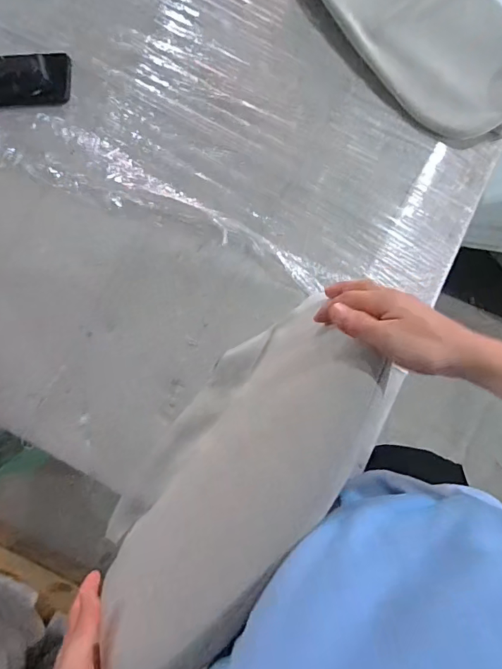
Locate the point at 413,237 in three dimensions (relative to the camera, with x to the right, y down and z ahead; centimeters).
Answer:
(23.6, -14.2, 62.2)

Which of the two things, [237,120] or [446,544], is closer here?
[446,544]

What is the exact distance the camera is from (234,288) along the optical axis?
2.044 ft

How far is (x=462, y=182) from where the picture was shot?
632 mm

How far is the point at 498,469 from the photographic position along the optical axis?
4.010 feet

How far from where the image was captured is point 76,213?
0.643 metres

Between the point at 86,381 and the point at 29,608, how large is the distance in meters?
0.907

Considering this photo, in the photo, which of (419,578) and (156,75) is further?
(156,75)

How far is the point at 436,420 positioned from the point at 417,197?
2.895 feet

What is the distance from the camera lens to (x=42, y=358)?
61.7 centimetres

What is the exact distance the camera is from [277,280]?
62.0cm

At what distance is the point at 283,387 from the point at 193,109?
0.446m

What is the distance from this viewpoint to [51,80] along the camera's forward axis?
0.652 m

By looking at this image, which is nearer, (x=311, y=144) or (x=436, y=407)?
(x=311, y=144)

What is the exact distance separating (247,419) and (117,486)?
0.210m

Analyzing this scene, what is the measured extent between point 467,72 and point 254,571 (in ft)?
2.380

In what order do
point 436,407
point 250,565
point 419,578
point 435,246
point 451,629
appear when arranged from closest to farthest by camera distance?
point 451,629, point 419,578, point 250,565, point 435,246, point 436,407

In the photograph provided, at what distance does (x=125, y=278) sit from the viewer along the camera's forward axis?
24.88 inches

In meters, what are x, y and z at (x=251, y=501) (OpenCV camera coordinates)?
(0.002, 0.159, 0.447)

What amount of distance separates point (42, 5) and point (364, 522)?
86.1cm

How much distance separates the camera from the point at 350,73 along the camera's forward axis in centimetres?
64.6

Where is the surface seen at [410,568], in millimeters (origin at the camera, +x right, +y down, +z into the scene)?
(100, 144, 286)

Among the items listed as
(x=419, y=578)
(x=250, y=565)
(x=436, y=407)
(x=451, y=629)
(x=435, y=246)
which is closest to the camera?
(x=451, y=629)
